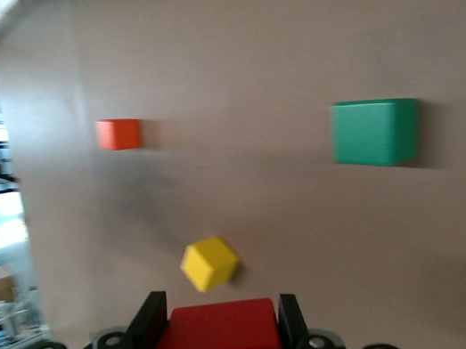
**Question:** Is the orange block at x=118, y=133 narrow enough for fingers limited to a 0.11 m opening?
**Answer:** Yes.

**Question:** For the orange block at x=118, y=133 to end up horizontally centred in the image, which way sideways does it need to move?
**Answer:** Right.

